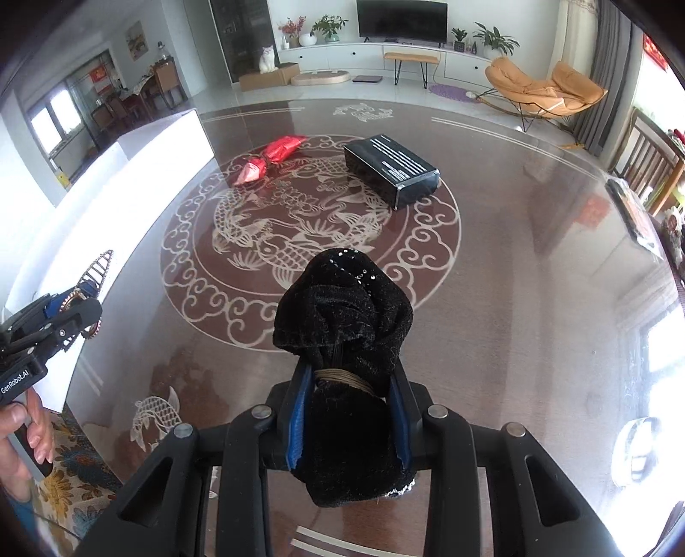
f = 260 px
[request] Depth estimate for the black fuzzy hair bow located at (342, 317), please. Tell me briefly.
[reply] About 0.105 m from the camera.
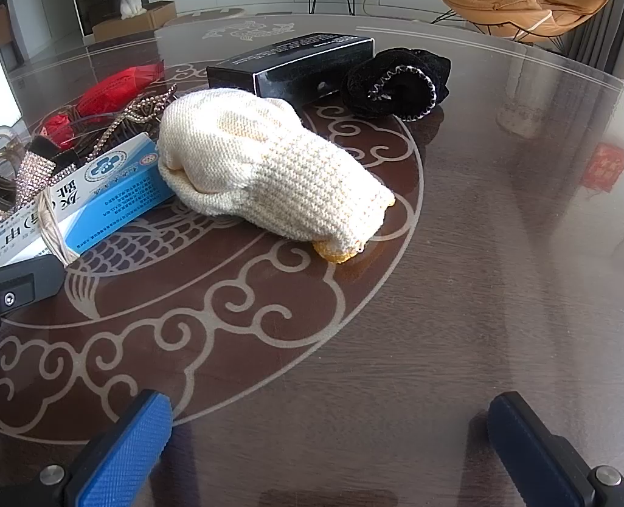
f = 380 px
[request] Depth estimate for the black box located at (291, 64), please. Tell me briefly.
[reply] About 0.196 m from the camera.
